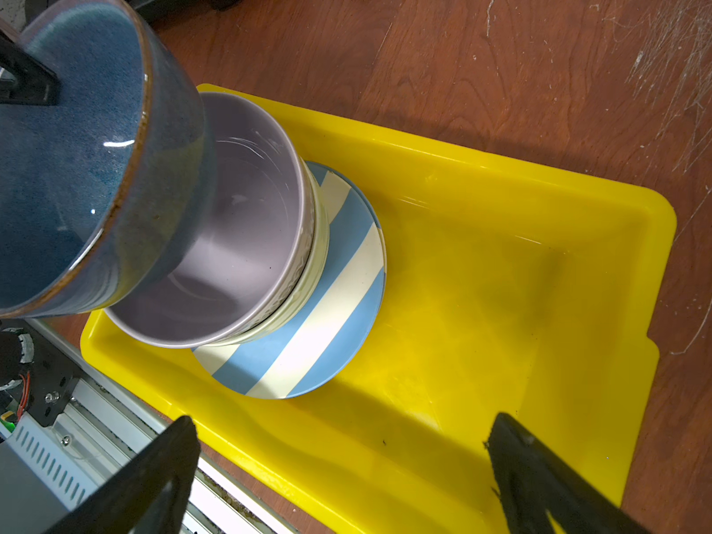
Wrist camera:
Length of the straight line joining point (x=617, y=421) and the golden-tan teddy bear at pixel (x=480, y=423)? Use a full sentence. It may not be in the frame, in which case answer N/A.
N/A

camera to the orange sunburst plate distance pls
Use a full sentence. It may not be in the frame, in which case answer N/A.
N/A

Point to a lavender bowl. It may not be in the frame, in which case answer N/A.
(x=246, y=231)

